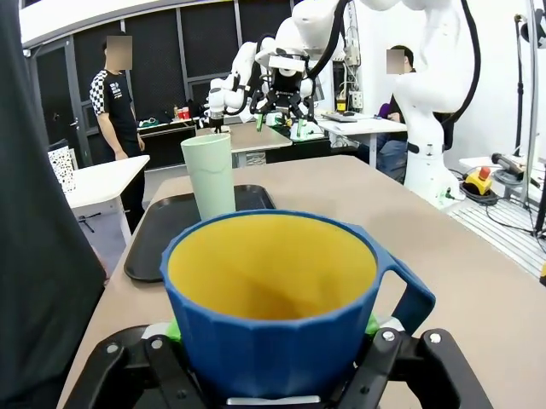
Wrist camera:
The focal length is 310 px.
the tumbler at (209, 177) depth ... 0.5 metres
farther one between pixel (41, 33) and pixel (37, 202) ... Pixel (41, 33)
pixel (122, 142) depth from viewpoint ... 2.0 metres
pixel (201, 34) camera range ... 4.0 metres
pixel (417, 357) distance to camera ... 0.1 metres
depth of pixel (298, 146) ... 1.9 metres
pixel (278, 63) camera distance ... 0.6 metres
